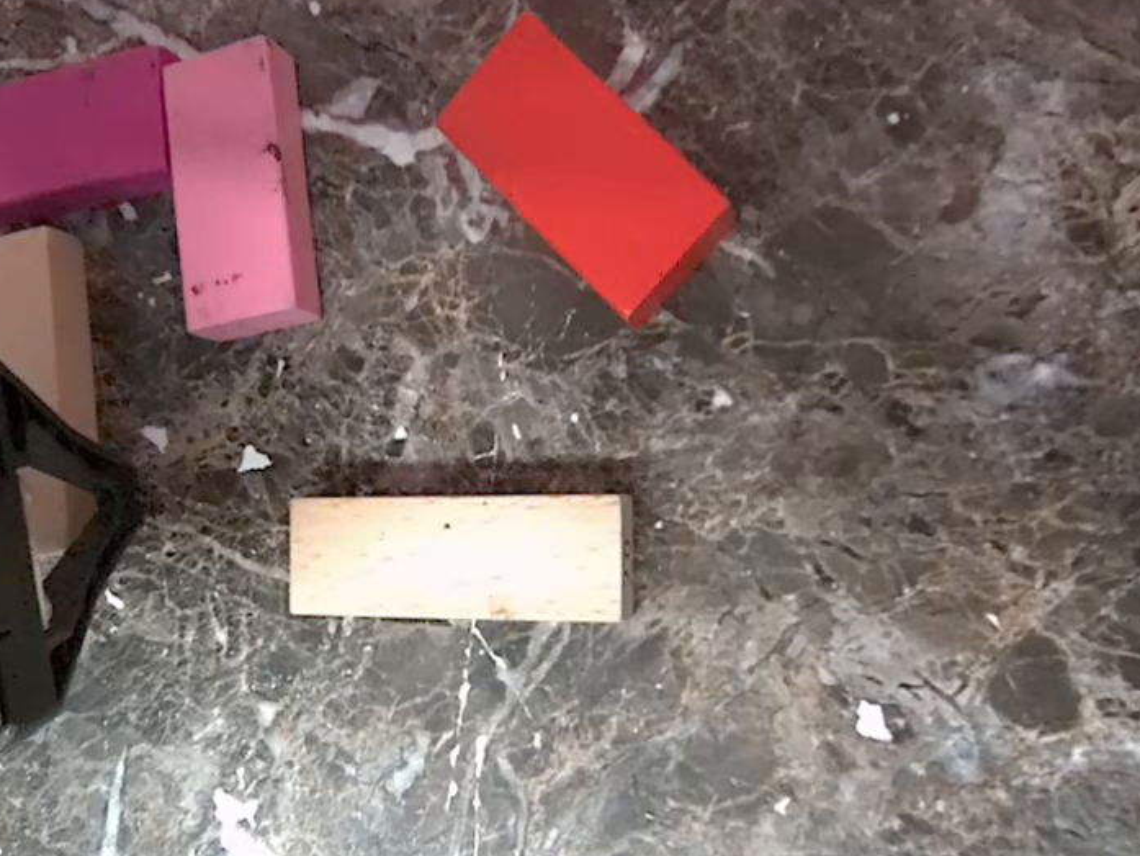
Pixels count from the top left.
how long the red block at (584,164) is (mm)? 62 millimeters
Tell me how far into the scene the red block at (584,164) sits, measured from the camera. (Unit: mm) 229 millimeters
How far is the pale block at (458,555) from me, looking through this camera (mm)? 236 millimeters
